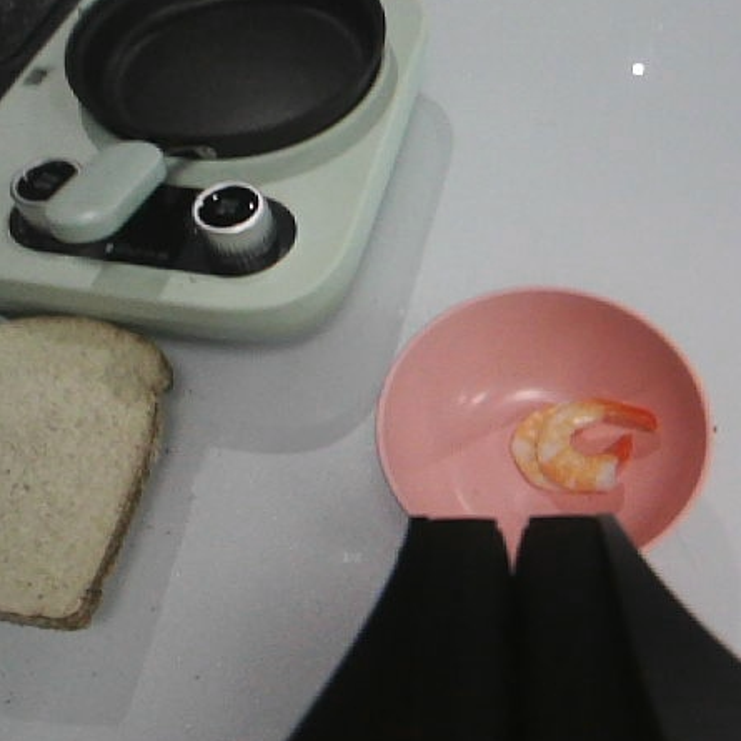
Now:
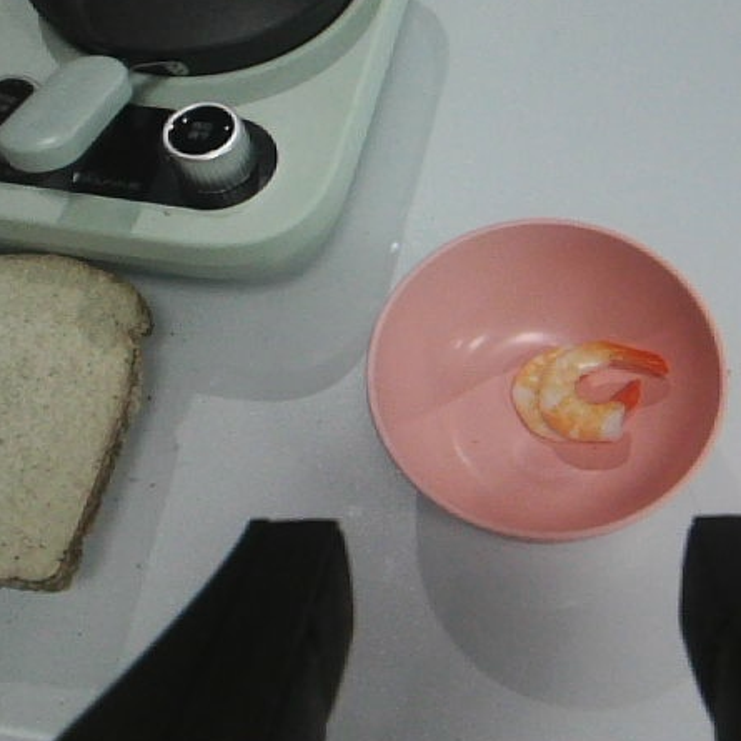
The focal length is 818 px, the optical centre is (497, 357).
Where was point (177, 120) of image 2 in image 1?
[207, 198]
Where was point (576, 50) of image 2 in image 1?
[571, 138]
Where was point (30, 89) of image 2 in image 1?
[72, 169]
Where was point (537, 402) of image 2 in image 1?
[535, 454]
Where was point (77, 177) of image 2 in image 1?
[110, 247]
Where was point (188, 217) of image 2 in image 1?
[212, 283]
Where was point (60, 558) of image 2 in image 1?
[82, 597]
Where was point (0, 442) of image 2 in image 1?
[27, 488]
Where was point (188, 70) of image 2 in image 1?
[216, 154]
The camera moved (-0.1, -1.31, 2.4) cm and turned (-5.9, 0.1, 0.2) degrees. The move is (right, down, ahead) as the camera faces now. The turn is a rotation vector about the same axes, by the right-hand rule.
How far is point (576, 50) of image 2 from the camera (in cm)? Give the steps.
In image 1: (571, 138)
Lens distortion: small
Without the rotation = (571, 138) rotated by (5.9, -0.1, -0.2) degrees = (571, 45)
Disparity in x = 571 - 576 = -5 px, too small to triangulate
Estimated depth: about 46.6 cm
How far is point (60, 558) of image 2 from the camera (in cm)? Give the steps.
In image 1: (82, 597)
Lens distortion: small
Without the rotation = (82, 597) rotated by (5.9, -0.1, -0.2) degrees = (91, 509)
Disparity in y = 509 - 558 = -49 px
Pixels from centre = 509 - 357 = 152 px
Depth = (focal length * move down - pixels from centre * move ahead) / disparity = (818 * (-1.31) - 152 * 2.4) / (-49) = (-1071.58 - 364.8) / (-49) = -1436.38 / (-49) = 29.3 cm
